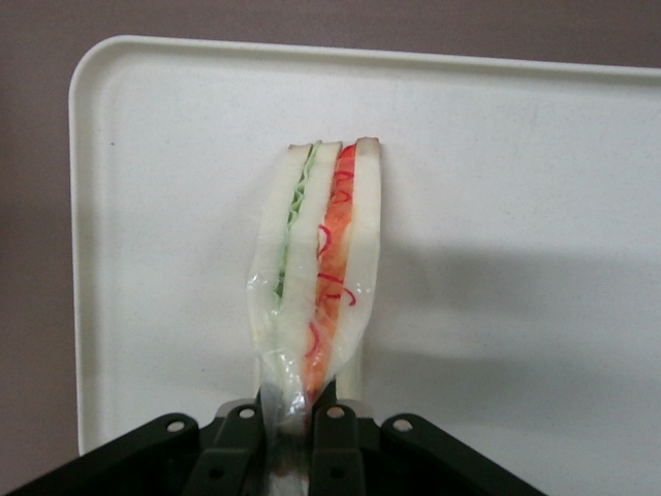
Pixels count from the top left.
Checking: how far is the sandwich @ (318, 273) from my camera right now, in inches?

around 6 inches

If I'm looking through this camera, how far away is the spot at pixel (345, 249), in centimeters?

around 16 centimeters

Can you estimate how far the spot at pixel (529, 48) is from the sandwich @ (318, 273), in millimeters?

around 146 millimeters

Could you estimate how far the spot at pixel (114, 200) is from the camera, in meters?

around 0.22 meters

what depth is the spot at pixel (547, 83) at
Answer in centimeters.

around 19 centimeters

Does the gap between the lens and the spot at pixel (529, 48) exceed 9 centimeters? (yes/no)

yes

